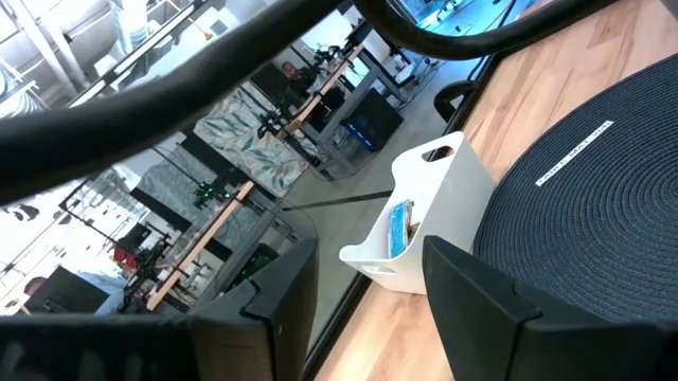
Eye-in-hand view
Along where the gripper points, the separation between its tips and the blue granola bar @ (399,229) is 32 cm.
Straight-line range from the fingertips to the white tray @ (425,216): 26 cm.
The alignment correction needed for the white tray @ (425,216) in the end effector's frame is 8 cm to the right and 9 cm down.
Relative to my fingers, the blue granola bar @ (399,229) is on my right.
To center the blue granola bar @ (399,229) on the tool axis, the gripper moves 7 cm to the right and 15 cm down.
